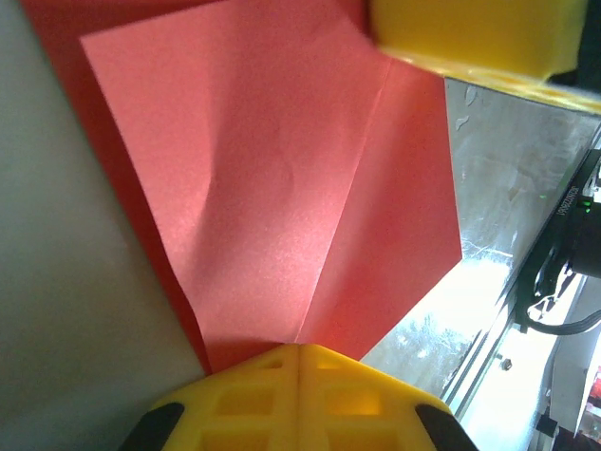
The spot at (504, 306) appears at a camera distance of 25.6 centimeters.
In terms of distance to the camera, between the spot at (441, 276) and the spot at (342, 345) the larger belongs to the spot at (441, 276).
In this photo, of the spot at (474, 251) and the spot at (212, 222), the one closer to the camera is the spot at (212, 222).
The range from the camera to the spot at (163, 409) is 6.1 centimeters.
